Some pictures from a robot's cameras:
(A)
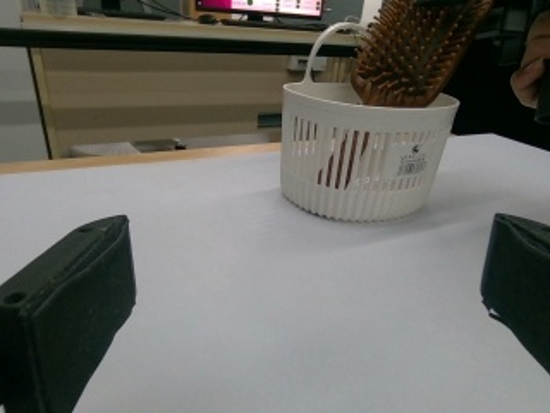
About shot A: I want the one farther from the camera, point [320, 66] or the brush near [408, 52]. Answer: Point [320, 66]
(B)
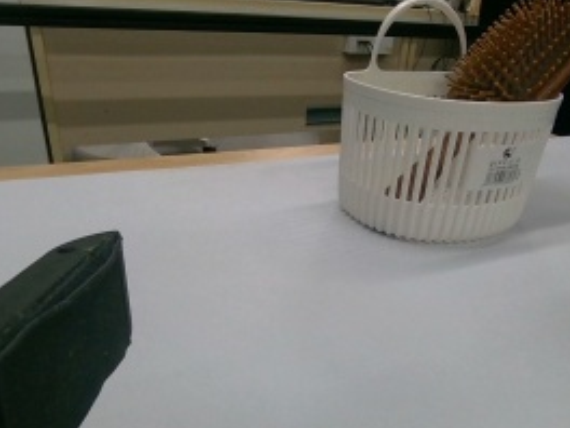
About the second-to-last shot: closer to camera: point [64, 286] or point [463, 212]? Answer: Point [64, 286]
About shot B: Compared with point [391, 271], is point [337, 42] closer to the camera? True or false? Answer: False
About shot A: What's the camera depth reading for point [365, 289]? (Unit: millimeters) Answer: 246 millimeters
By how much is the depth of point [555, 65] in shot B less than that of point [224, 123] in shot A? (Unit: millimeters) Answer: 1210 millimeters
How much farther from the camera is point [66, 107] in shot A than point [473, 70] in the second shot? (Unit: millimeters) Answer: 884 millimeters
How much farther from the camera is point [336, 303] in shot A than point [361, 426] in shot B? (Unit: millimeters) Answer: 46 millimeters
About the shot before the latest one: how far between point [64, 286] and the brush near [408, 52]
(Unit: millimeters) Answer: 332 millimeters
